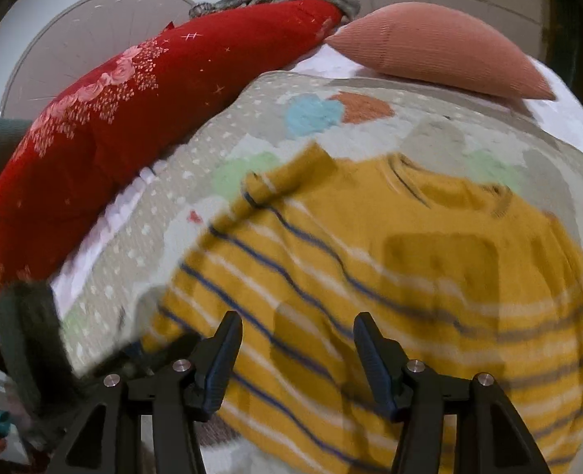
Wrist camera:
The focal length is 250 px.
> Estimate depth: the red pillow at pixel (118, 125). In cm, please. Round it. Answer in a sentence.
From the lens, the red pillow at pixel (118, 125) is about 30 cm away.
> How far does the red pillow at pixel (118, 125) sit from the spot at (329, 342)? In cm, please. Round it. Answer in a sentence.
The distance from the spot at (329, 342) to the red pillow at pixel (118, 125) is 42 cm.
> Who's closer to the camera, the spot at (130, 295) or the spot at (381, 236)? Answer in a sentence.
Of the two, the spot at (130, 295) and the spot at (381, 236), the one nearest the camera is the spot at (381, 236).
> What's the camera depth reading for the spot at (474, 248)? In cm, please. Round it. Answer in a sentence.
The range from the camera to the spot at (474, 248) is 15 cm.
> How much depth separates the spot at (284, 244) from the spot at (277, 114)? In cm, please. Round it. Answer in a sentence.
Depth-wise, the spot at (277, 114) exceeds the spot at (284, 244) by 17 cm.
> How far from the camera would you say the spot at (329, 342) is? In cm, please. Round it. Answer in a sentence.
Seen from the camera, the spot at (329, 342) lies at a depth of 14 cm.
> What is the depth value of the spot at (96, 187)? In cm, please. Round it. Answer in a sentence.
In this image, the depth of the spot at (96, 187) is roughly 34 cm.
